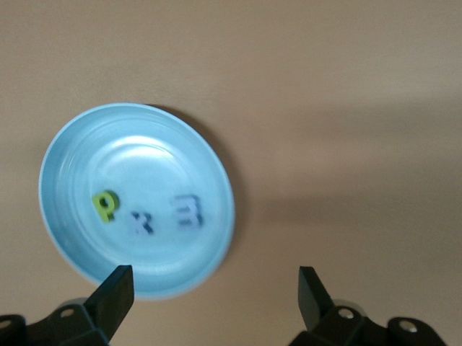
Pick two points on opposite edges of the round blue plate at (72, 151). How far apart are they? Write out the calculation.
Real span ≈ 19.9 cm
Edges: (41, 168), (233, 230)
Span in pixels = √((233 - 41)² + (230 - 168)²) = 202 px
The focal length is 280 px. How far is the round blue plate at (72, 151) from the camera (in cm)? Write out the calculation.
Distance from the camera = focal length × real span / span in pixels = 280 × 19.9 / 202 = 27.6 cm
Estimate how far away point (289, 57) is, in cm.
25.2
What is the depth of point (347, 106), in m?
0.255
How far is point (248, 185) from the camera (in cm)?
28.2
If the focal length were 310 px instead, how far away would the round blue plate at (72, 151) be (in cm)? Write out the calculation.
Distance from the camera = focal length × real span / span in pixels = 310 × 19.9 / 202 = 30.5 cm
